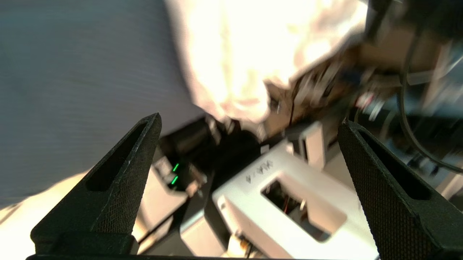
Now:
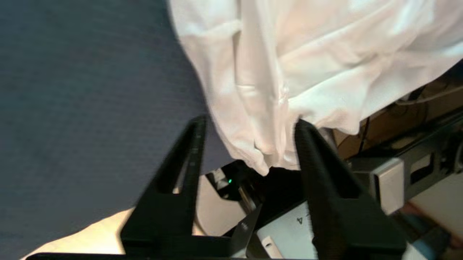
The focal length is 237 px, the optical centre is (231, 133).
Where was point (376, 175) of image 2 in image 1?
[303, 140]
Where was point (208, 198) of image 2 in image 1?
[157, 191]
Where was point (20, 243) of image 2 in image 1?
out of view
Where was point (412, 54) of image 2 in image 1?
[317, 31]
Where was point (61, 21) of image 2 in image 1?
out of view
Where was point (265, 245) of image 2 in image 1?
[220, 206]
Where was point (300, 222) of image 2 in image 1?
[249, 179]
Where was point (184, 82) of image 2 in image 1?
[155, 33]
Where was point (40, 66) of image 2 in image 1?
out of view
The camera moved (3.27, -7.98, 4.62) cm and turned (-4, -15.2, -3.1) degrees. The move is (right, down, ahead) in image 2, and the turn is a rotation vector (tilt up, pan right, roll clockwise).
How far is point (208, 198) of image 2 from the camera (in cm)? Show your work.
In image 1: (157, 191)
Lens distortion: small
With the camera's turn undone = (157, 191) rotated by (4, 15.2, 3.1) degrees = (220, 169)
Disparity in y = 169 - 198 = -29 px
Pixels from centre = 169 - 133 = 36 px
Depth = (focal length * move down - pixels from centre * move ahead) / disparity = (237 * (-7.98) - 36 * 4.62) / (-29) = (-1891.26 - 166.32) / (-29) = -2057.58 / (-29) = 71.0 cm
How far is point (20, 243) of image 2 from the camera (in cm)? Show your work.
In image 1: out of view, so can't triangulate
Depth: about 22.7 cm
